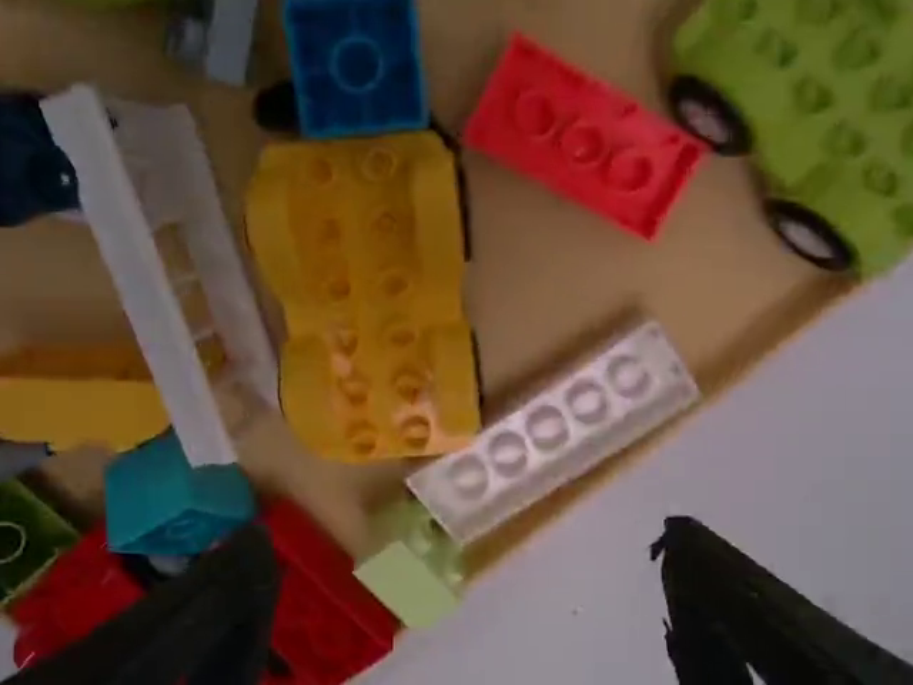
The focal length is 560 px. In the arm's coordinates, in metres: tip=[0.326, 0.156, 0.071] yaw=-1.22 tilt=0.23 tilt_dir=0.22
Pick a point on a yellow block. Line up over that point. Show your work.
Yellow block: pixel (353, 220)
Going straight down, the gripper lands at: (463, 410)
Error right in the picture ≈ -0.029 m
Error up in the picture ≈ 0.054 m
Picture right, in the arm's axes = (cos(yaw), sin(yaw)) = (cos(-1.22), sin(-1.22)) = (0.344, -0.939)
Picture up, in the arm's axes = (-sin(yaw), cos(yaw)) = (0.939, 0.344)
Move = error right × picture right + error up × picture up = -0.029 × (0.344, -0.939) + 0.054 × (0.939, 0.344) = (0.041, 0.046) m
Target = tip + move = (0.326, 0.156) + (0.041, 0.046) = (0.367, 0.202) m
Distance to move = √(0.041² + 0.046²) = 0.062 m
Already lined up (within 0.02 m)? 0.062 ≥ 0.02, so no
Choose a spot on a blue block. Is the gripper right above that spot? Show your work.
Blue block: pixel (357, 63)
Going straight down, the gripper lands at: (463, 410)
Error right in the picture ≈ -0.025 m
Error up in the picture ≈ 0.093 m
Picture right, in the arm's axes = (cos(yaw), sin(yaw)) = (cos(-1.22), sin(-1.22)) = (0.344, -0.939)
Picture up, in the arm's axes = (-sin(yaw), cos(yaw)) = (0.939, 0.344)
Move = error right × picture right + error up × picture up = -0.025 × (0.344, -0.939) + 0.093 × (0.939, 0.344) = (0.079, 0.055) m
Target = tip + move = (0.326, 0.156) + (0.079, 0.055) = (0.405, 0.211) m
Distance to move = √(0.079² + 0.055²) = 0.096 m
Lined up (within 0.02 m)? 0.096 ≥ 0.02, so no
